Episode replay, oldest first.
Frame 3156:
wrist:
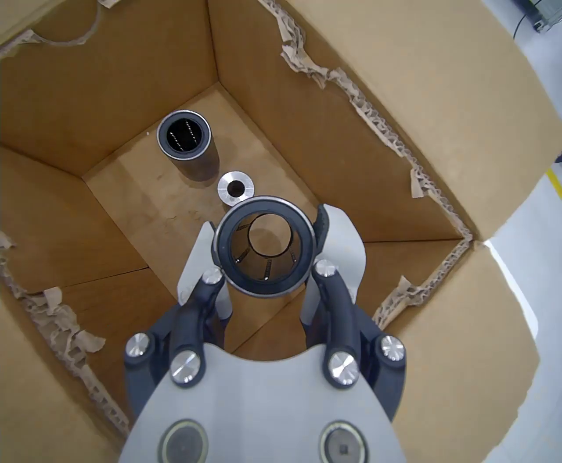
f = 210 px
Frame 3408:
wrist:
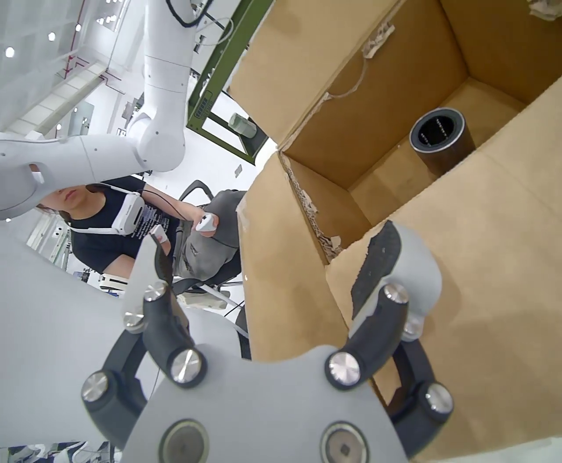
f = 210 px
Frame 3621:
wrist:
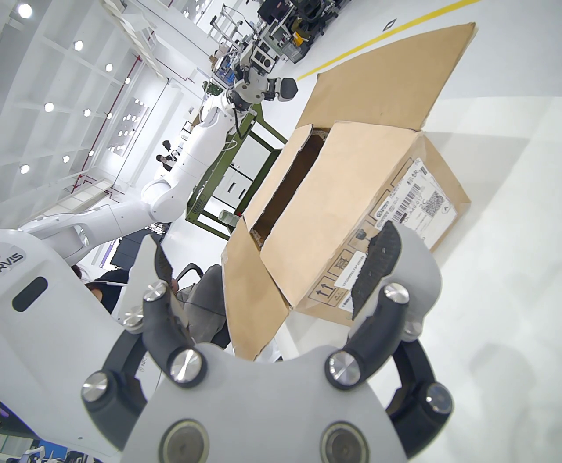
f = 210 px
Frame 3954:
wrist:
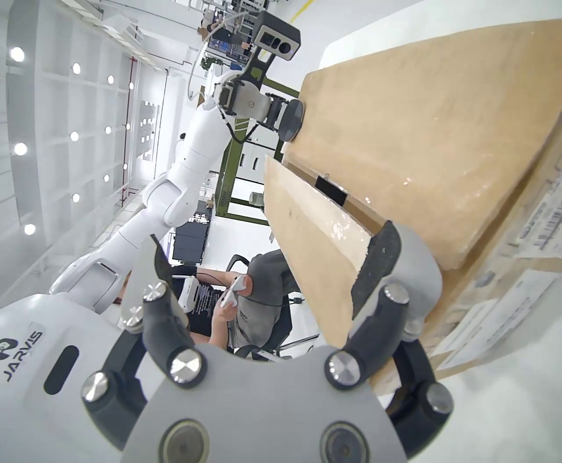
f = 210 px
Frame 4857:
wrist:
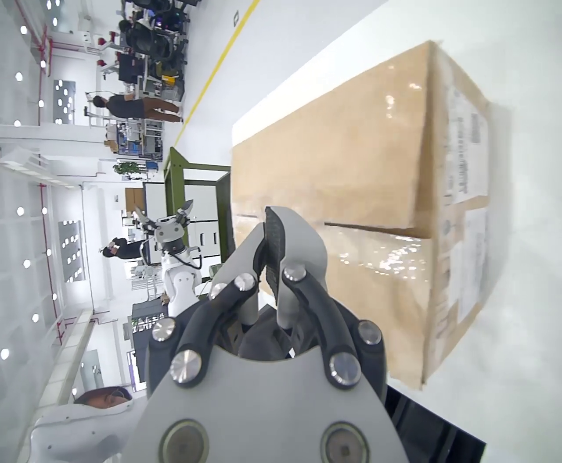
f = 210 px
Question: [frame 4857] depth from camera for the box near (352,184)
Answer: Approximately 17.1 centimeters.

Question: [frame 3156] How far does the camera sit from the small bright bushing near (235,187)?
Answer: Approximately 22.4 centimeters.

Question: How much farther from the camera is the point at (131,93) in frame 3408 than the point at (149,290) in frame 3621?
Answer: 478.8 centimeters.

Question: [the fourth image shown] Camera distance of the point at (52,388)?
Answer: Approximately 24.1 centimeters.

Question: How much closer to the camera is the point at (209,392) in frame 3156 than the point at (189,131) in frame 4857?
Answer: 364.7 centimeters.

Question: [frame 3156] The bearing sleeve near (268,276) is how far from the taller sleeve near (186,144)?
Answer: Approximately 18.6 centimeters.

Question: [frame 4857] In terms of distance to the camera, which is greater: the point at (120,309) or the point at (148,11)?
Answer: The point at (120,309).

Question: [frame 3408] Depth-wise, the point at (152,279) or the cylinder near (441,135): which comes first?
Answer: The point at (152,279).

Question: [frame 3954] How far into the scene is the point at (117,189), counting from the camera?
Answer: Approximately 599.7 centimeters.

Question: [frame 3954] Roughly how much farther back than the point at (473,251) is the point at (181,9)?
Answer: Approximately 435.9 centimeters.

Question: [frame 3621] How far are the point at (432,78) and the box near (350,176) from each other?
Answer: Approximately 12.6 centimeters.

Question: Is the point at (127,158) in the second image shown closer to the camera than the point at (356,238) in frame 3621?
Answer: No.

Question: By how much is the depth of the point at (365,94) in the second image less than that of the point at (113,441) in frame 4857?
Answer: 10.6 centimeters.

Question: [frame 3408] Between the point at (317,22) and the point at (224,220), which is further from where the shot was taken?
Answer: The point at (224,220).

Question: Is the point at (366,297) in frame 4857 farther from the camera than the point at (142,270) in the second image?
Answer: Yes.

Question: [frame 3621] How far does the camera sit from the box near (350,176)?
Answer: Approximately 24.4 centimeters.

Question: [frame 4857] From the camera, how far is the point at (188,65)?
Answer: Approximately 353.3 centimeters.

